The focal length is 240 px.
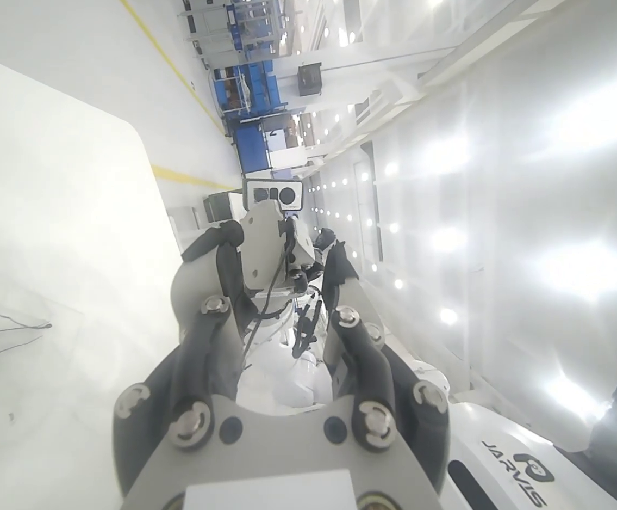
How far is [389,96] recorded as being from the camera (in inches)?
217.46

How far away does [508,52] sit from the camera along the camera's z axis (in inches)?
150.09

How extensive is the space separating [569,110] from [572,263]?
6.247 ft

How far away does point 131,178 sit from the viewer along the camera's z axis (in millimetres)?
532

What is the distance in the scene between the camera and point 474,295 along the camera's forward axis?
4.673 m

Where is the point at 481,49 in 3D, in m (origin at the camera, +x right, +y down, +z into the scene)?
(2.649, -3.172, 4.033)

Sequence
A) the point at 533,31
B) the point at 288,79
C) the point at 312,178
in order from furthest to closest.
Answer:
the point at 312,178 > the point at 288,79 > the point at 533,31

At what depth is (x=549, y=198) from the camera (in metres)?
3.559

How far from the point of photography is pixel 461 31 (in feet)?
13.716

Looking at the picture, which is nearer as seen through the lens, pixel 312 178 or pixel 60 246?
pixel 60 246

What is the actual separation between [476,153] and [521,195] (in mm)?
1020

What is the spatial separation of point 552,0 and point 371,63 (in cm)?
269.0

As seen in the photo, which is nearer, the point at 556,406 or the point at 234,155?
the point at 556,406

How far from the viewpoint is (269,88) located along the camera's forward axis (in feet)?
17.539

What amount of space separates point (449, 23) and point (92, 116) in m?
5.963

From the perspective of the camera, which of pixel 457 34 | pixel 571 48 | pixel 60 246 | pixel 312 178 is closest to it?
pixel 60 246

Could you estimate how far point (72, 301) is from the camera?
1.046ft

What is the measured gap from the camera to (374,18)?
216.38 inches

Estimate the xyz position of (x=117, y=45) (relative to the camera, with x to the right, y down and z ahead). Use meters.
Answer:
(-1.583, -1.720, 1.884)

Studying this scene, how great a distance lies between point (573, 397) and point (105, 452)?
536.2 cm

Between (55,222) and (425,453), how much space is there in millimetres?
480

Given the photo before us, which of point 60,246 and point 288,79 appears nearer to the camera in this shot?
point 60,246

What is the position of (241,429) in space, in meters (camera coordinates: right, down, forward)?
(-0.018, 0.045, 0.061)
